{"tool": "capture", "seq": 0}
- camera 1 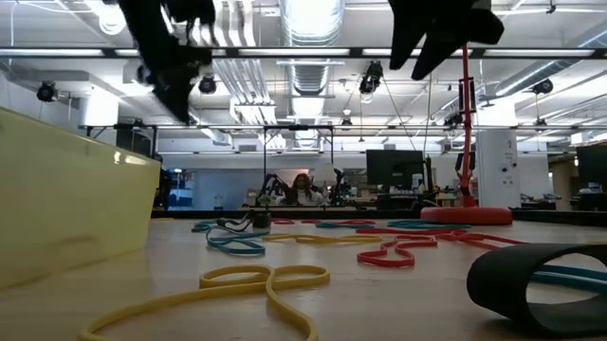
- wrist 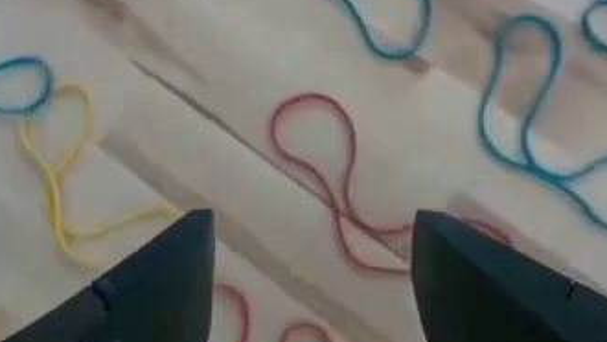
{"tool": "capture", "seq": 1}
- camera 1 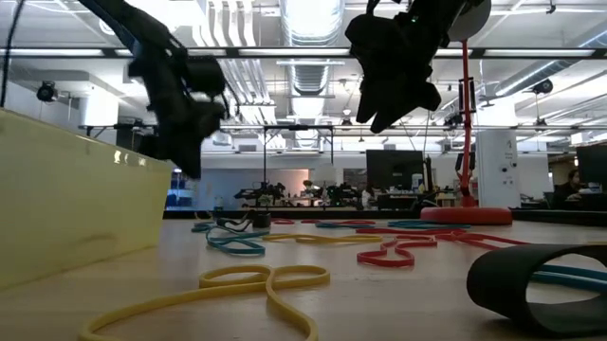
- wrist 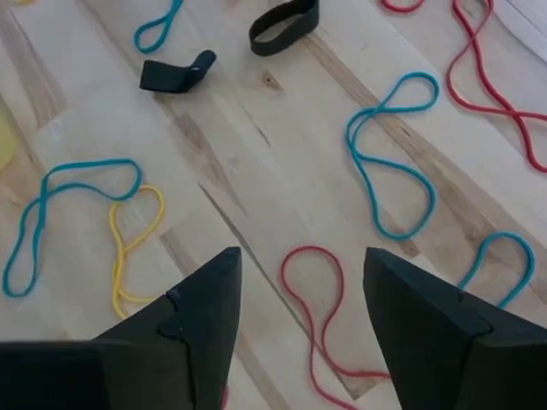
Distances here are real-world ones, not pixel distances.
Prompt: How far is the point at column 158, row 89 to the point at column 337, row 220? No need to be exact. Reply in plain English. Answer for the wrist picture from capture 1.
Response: The straight-line distance between the point at column 158, row 89 and the point at column 337, row 220 is 16 cm.

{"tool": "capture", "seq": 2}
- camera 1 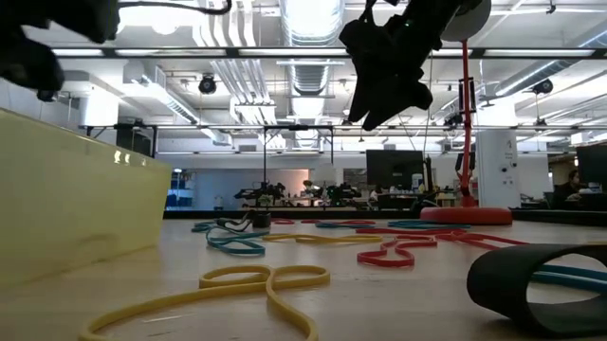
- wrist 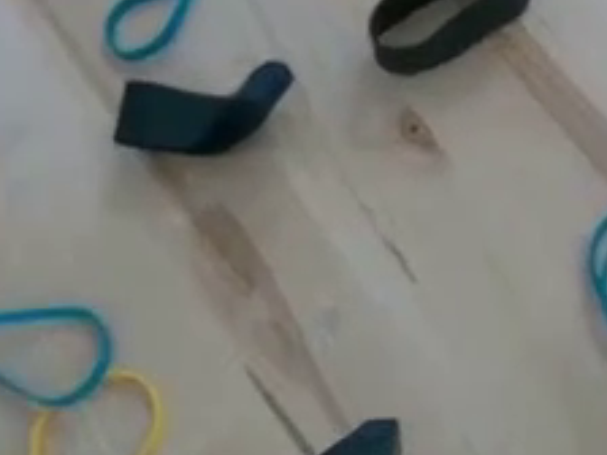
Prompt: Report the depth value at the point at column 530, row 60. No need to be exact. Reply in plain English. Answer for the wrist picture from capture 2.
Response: The distance between the camera and the point at column 530, row 60 comes out to 28 cm.

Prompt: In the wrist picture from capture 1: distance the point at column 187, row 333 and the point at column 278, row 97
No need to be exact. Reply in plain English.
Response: The actual distance between the point at column 187, row 333 and the point at column 278, row 97 is close to 22 cm.

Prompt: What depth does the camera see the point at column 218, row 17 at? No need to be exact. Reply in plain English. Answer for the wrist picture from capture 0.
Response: As far as I can tell, the point at column 218, row 17 is 31 cm from the camera.

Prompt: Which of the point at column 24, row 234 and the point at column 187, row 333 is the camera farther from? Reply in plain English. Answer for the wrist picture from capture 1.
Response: Of the point at column 24, row 234 and the point at column 187, row 333, the one sitting further away is the point at column 24, row 234.

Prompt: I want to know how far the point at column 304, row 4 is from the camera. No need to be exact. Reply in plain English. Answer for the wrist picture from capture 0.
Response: The point at column 304, row 4 appears at a camera distance of 31 cm.

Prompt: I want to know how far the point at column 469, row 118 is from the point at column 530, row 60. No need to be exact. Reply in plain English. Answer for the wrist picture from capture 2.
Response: The point at column 469, row 118 and the point at column 530, row 60 are 3 cm apart.

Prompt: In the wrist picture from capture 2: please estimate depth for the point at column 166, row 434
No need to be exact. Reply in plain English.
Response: The camera sees the point at column 166, row 434 at a depth of 27 cm.

